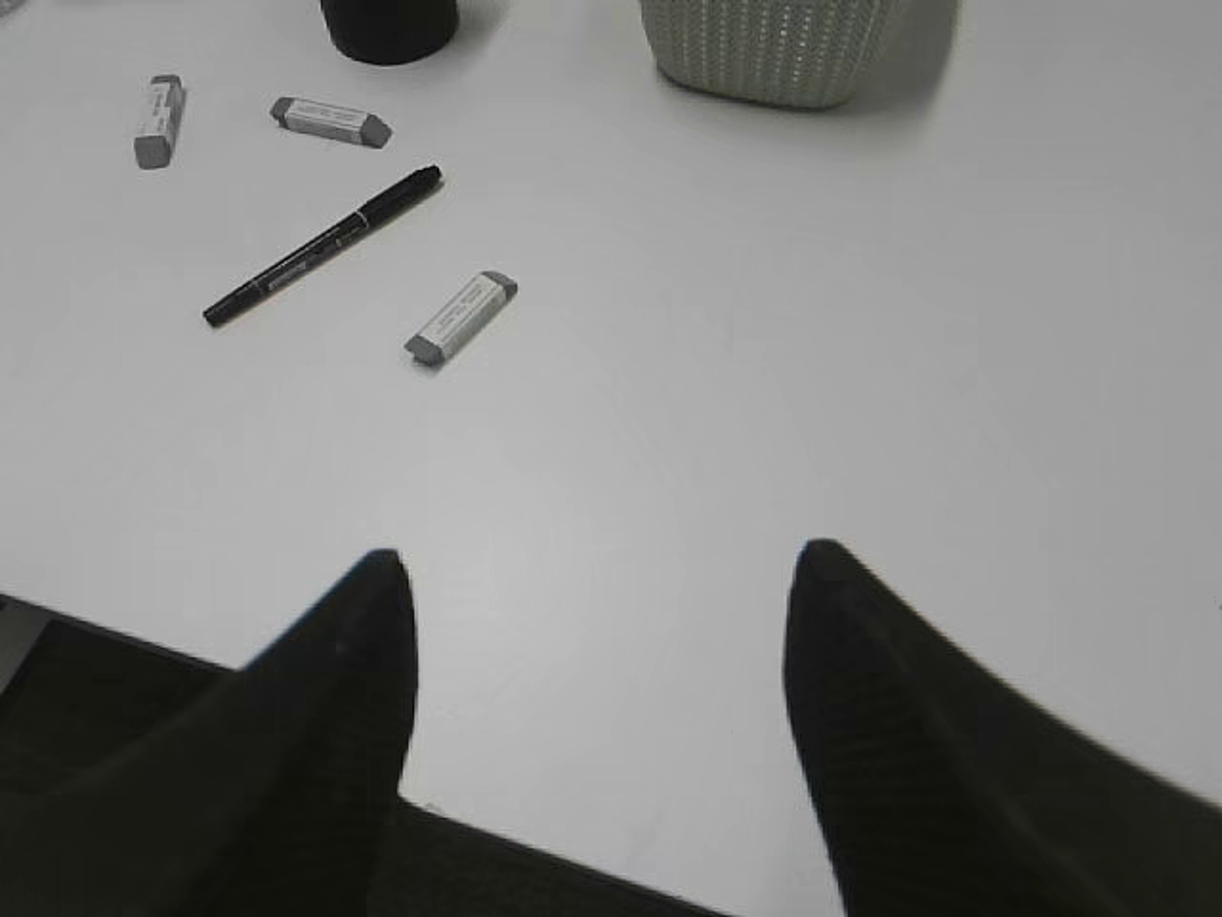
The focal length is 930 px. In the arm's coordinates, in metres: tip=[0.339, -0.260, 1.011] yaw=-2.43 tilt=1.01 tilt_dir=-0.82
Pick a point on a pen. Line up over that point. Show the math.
Pen: pixel (401, 195)
Going straight down, the gripper lands at: (640, 877)
Offset right in the picture ≈ -0.110 m
Offset up in the picture ≈ 0.317 m
Picture right, in the arm's axes = (cos(yaw), sin(yaw)) = (cos(-2.43), sin(-2.43)) = (-0.757, -0.653)
Picture up, in the arm's axes = (-sin(yaw), cos(yaw)) = (0.653, -0.757)
Move = offset right · picture right + offset up · picture up = -0.110 · (-0.757, -0.653) + 0.317 · (0.653, -0.757) = (0.290, -0.168) m
New position = tip + move = (0.339, -0.260) + (0.290, -0.168) = (0.629, -0.428) m
Length of the move = √(0.290² + (-0.168)²) = 0.335 m
Lined up before moving (within 0.02 m)? 0.335 ≥ 0.02, so no
